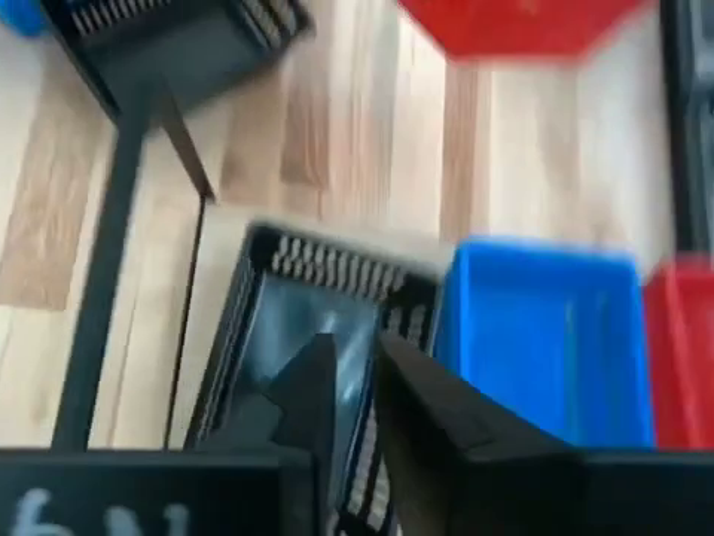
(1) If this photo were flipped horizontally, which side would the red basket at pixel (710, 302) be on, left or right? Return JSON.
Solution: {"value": "left"}
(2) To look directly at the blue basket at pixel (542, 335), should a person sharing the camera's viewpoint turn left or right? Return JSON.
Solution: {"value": "right"}
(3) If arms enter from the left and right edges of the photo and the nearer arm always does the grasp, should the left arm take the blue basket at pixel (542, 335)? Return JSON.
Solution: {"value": "no"}
